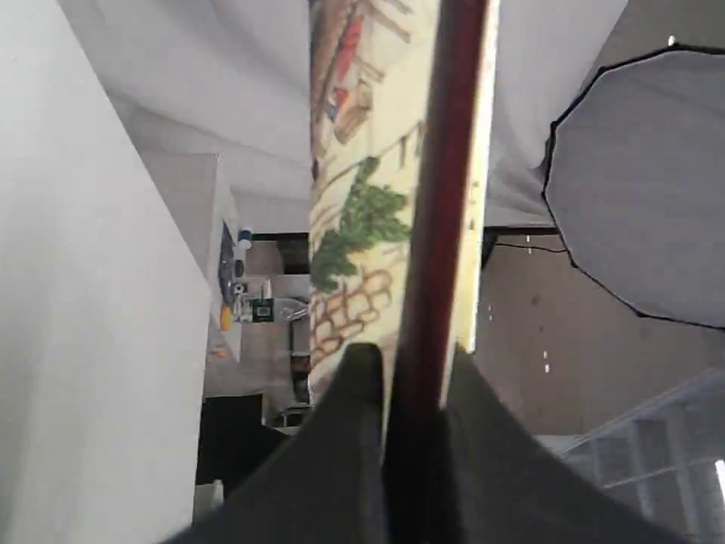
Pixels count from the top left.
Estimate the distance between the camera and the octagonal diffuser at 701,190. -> 1.76 m.
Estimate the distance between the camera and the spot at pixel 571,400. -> 4.82 m.
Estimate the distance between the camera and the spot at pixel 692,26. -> 2.75 m.
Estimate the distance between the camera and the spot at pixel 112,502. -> 0.44 m.
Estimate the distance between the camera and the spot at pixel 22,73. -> 0.32 m.
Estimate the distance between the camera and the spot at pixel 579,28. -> 1.53 m.
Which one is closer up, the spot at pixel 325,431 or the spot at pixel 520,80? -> The spot at pixel 325,431.
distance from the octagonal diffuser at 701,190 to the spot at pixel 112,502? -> 1.72 m.
